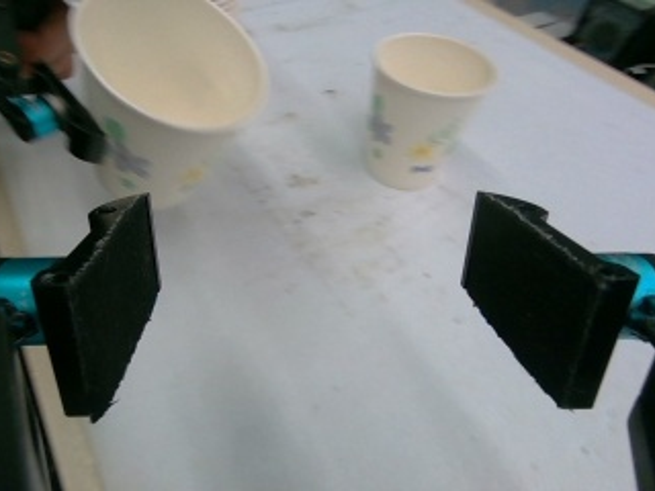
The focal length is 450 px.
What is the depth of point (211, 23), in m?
0.21
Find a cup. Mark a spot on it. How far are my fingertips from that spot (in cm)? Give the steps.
Where the fingertips would meet: pixel (311, 271), depth ≈ 11.2 cm
Cup: pixel (434, 76), depth ≈ 29.2 cm
Forward = object depth - fingertip depth = 29.2 - 11.2 = 18.0 cm
Right of the fingertips ≈ 9.6 cm
Down from the fingertips ≈ -11.8 cm
Total distance = √(forward² + right² + down²) = √(18.0² + 9.6² + (-11.8)²) = 23.6 cm
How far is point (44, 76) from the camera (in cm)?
17.9
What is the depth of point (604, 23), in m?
1.29
